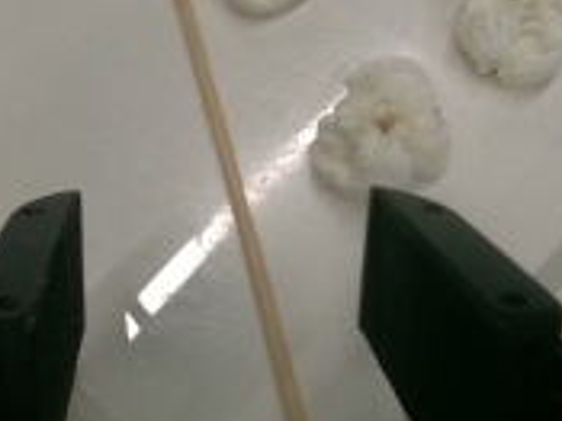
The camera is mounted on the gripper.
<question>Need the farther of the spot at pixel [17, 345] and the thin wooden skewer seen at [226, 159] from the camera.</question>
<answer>thin wooden skewer seen at [226, 159]</answer>
